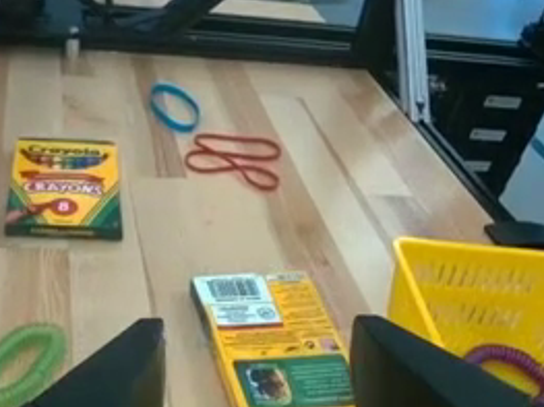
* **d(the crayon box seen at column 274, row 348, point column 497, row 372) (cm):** 13.1
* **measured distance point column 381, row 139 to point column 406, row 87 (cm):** 8.7
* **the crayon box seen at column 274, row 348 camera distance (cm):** 35.1
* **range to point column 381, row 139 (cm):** 60.3
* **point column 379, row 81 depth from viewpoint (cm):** 71.0
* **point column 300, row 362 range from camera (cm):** 34.7
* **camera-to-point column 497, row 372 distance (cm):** 38.5
